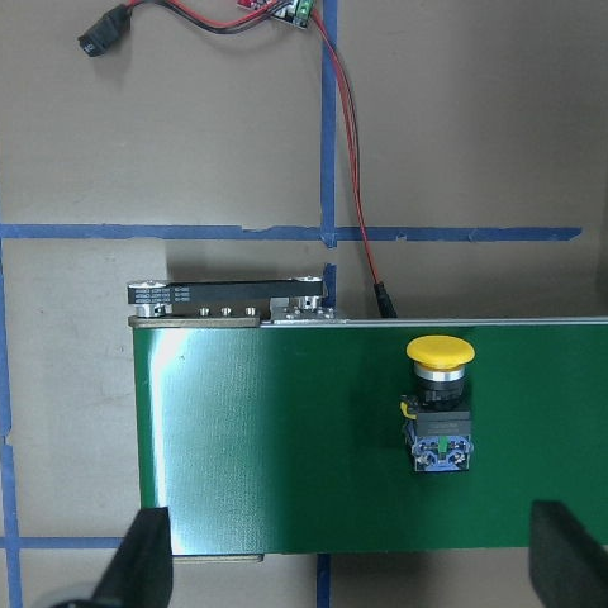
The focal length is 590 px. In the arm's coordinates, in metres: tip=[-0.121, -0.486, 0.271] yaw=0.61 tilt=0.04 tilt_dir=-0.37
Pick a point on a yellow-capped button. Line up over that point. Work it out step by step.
Yellow-capped button: at (441, 354)
Where the gripper would land: (312, 352)
Offset right in the image: about 0.076 m
Offset up in the image: about 0.002 m
Image right, in the arm's axes = (cos(yaw), sin(yaw)) = (cos(0.61), sin(0.61)) = (0.820, 0.573)
Image up, in the arm's axes = (-sin(yaw), cos(yaw)) = (-0.573, 0.820)
Move = offset right * image right + offset up * image up = 0.076 * (0.820, 0.573) + 0.002 * (-0.573, 0.820) = (0.061, 0.045) m
Goal = tip + move = (-0.121, -0.486) + (0.061, 0.045) = (-0.060, -0.441) m
Length of the move = sqrt(0.061^2 + 0.045^2) = 0.076 m
Lined up already (within 0.02 m)? 0.076 >= 0.02, so no
